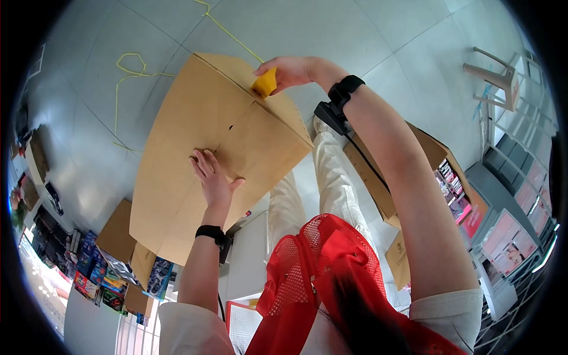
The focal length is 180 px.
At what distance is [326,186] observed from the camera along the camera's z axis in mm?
672

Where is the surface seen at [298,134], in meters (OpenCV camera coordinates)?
(0.028, -0.095, 0.396)

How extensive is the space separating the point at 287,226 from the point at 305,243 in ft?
0.641

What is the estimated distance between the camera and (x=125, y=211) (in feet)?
3.533

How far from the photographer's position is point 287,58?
254 millimetres

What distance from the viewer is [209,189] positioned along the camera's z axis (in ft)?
1.286

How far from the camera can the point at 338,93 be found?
244 mm

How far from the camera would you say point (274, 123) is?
0.373 meters

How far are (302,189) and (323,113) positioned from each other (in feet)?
3.719

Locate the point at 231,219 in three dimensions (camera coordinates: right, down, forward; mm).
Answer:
(-164, 129, 524)

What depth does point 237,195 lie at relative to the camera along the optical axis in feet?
1.603

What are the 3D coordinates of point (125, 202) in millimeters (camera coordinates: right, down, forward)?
(-1304, 209, 1031)

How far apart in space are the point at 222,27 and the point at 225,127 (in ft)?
2.147

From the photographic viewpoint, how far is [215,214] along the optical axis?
359 millimetres

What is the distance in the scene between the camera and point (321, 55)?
0.748 meters
